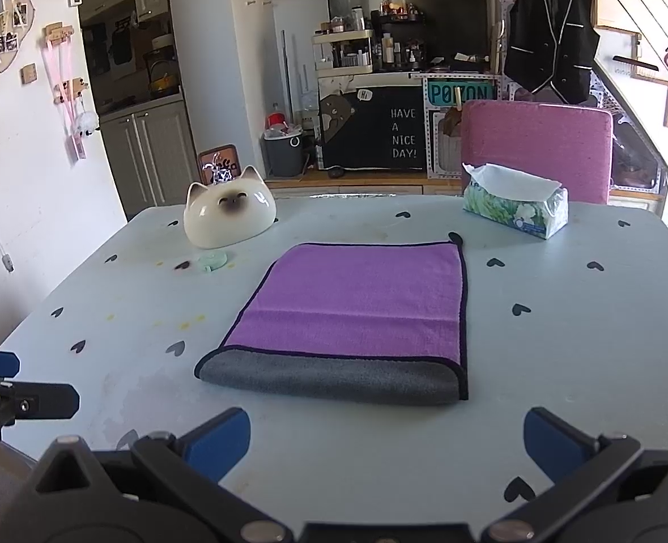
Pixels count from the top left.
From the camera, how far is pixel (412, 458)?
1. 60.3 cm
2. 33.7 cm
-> 2
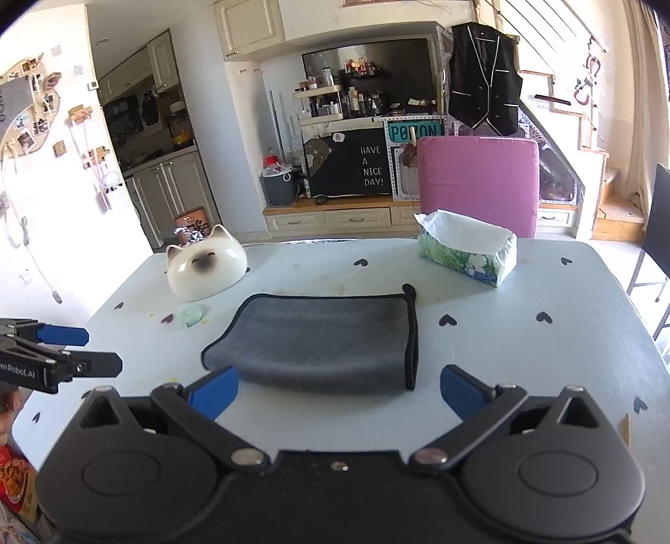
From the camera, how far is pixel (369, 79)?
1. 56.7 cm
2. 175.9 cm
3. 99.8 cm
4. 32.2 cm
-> 2
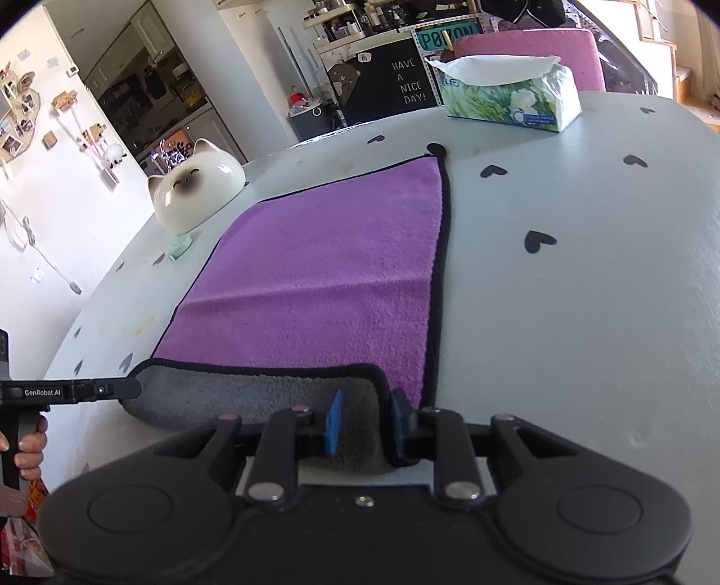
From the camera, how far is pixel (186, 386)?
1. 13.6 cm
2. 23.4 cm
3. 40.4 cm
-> 2
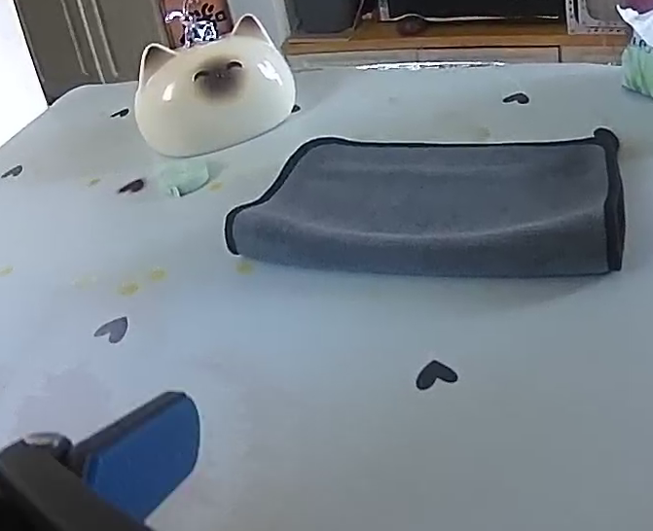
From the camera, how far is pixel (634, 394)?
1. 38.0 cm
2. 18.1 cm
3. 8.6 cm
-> 1
